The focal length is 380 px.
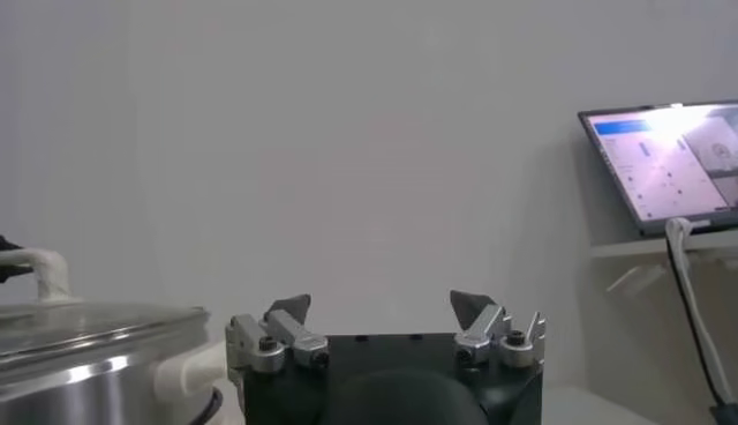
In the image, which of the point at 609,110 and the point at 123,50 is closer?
the point at 123,50

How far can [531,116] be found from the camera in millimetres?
692

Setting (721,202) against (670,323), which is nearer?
(721,202)

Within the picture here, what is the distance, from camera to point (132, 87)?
608mm

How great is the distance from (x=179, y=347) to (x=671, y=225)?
55.6cm

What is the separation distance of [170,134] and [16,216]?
252mm

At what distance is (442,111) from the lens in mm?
670

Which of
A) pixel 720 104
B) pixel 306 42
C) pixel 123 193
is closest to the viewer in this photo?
pixel 123 193

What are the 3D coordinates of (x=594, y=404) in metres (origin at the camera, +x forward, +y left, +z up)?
(0.537, -0.319, -0.264)

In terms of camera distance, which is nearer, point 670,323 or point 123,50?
point 123,50

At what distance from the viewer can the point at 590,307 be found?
666mm

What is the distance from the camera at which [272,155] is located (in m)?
0.624

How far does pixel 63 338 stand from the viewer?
0.201m

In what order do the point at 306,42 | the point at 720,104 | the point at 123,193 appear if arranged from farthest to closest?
1. the point at 720,104
2. the point at 306,42
3. the point at 123,193

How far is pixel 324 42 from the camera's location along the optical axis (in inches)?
25.79

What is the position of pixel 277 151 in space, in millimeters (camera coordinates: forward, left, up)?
(626, 155, 111)

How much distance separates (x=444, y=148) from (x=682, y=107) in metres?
0.459

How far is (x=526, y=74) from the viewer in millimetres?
700

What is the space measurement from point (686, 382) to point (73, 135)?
111.0 centimetres

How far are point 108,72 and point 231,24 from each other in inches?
8.27

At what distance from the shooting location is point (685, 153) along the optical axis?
2.147 feet

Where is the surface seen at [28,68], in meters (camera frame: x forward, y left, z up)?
(0.593, 0.540, 0.237)

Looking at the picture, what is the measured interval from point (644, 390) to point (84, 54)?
109.7 centimetres
